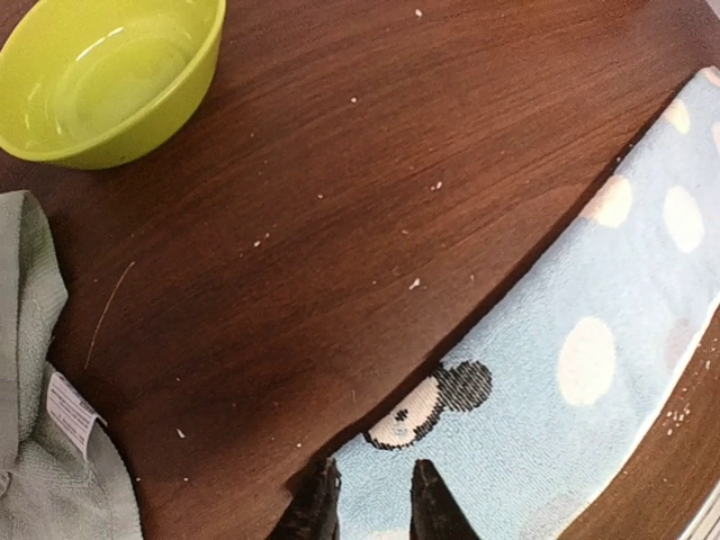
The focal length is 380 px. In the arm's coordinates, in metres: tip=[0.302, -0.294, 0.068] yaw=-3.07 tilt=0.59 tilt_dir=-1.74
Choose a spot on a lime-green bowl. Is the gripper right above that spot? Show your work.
Lime-green bowl: at (104, 78)
Spot straight below the gripper: (350, 427)
Error right in the image ≈ -0.130 m
Error up in the image ≈ 0.159 m
Image right, in the arm's axes = (cos(yaw), sin(yaw)) = (cos(-3.07), sin(-3.07)) = (-0.997, -0.072)
Image up, in the arm's axes = (-sin(yaw), cos(yaw)) = (0.072, -0.997)
Move = error right * image right + error up * image up = -0.130 * (-0.997, -0.072) + 0.159 * (0.072, -0.997) = (0.141, -0.149) m
New position = tip + move = (0.302, -0.294) + (0.141, -0.149) = (0.443, -0.443) m
Distance to move = sqrt(0.141^2 + (-0.149)^2) = 0.205 m
Lined up (within 0.02 m)? 0.205 >= 0.02, so no
